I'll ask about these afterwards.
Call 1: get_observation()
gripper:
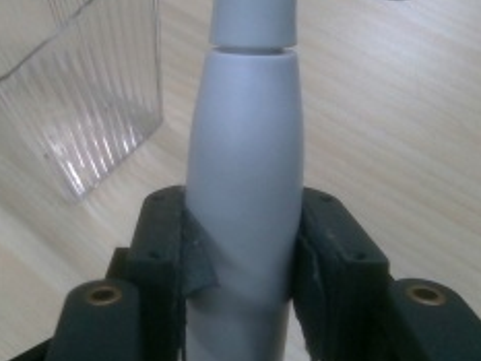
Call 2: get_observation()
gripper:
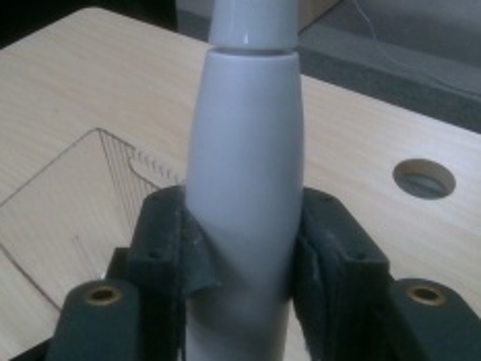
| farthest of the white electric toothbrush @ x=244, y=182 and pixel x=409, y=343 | the white electric toothbrush @ x=244, y=182 |
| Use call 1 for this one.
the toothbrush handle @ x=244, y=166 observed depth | 8 centimetres |
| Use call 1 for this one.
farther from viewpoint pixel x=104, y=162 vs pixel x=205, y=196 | pixel x=104, y=162 |
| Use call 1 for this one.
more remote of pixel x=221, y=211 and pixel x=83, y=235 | pixel x=83, y=235 |
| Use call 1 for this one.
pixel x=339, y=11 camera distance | 34 centimetres |
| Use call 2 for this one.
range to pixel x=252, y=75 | 8 centimetres |
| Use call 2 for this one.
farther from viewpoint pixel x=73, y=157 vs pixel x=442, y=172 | pixel x=442, y=172 |
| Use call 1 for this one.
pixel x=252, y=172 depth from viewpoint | 8 centimetres |
